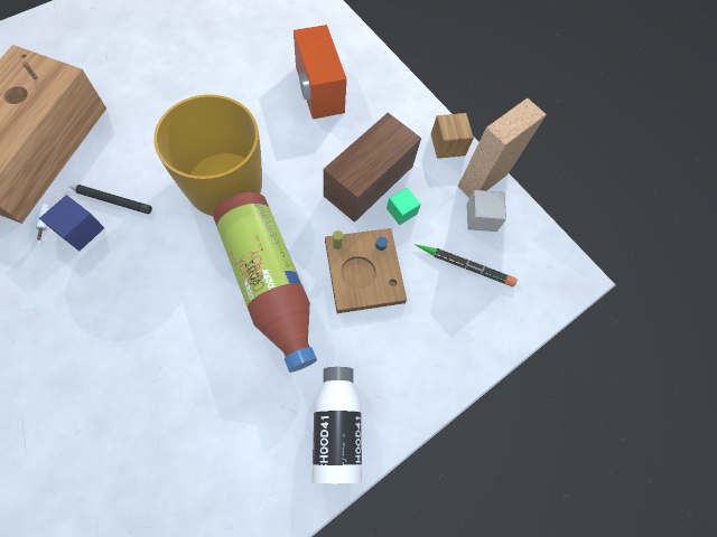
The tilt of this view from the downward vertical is 22 deg.
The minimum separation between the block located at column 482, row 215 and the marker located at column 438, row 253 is 4.0cm.
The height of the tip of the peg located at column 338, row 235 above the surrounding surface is 2.6cm.
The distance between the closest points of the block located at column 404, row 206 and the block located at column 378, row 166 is 1.5cm.
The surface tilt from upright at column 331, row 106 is 0 deg.
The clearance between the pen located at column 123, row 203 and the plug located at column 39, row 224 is 3.0cm.
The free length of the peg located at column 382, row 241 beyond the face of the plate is 1.0cm.
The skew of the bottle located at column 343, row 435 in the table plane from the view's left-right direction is 90 deg.
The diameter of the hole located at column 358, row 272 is 3.9cm.
